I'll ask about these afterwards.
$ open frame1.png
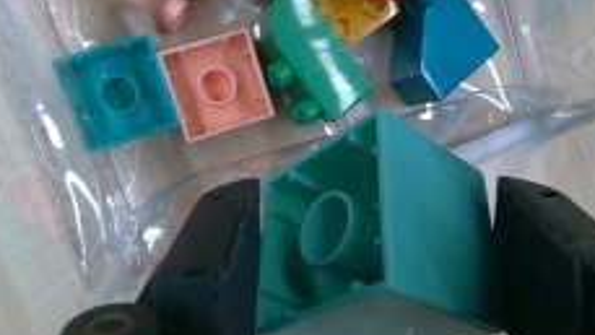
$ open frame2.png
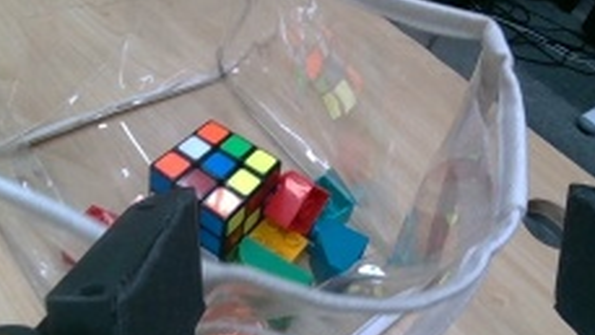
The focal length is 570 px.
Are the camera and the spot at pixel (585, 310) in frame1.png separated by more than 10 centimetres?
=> nope
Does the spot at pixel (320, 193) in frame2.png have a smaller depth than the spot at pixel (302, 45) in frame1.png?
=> nope
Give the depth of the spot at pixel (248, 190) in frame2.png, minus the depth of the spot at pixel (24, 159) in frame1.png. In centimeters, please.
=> 11.0 centimetres
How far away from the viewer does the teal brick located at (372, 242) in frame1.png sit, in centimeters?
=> approximately 7.9 centimetres
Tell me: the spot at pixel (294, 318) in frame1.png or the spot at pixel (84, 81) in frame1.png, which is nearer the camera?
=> the spot at pixel (294, 318) in frame1.png
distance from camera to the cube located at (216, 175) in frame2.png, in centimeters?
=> approximately 32.3 centimetres
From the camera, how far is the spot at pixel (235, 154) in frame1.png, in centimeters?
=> approximately 22.2 centimetres
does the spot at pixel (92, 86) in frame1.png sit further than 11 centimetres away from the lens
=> yep
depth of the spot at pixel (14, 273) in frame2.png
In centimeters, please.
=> approximately 32.5 centimetres
